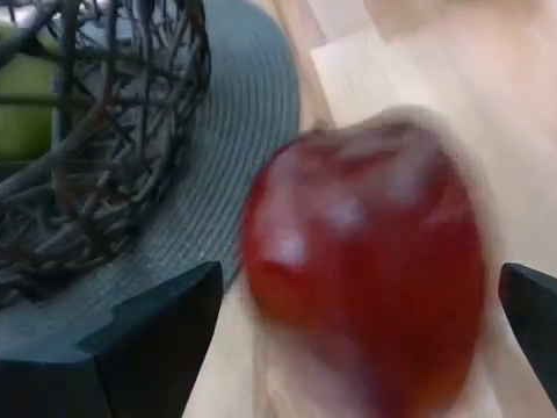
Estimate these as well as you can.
[request] To get the red apple seen at (363, 245) sharp after focusing on the green pear seen at (5, 134), would the focus have to move farther out?
[reply] no
[request] An instruction says 'move ___ from the red apple seen at (363, 245) to reach the green pear seen at (5, 134)' in the camera's view. Which word would make it wrong, left or right?
[reply] right
[request] Suppose a radar at the camera lens pinged once. Would the echo off the green pear seen at (5, 134) arrive after the echo off the red apple seen at (363, 245)?
[reply] yes
[request] If I want to set a napkin beside the green pear seen at (5, 134) on the side away from the red apple seen at (363, 245), which side of the green pear seen at (5, 134) is that in the image, right or left?
[reply] left
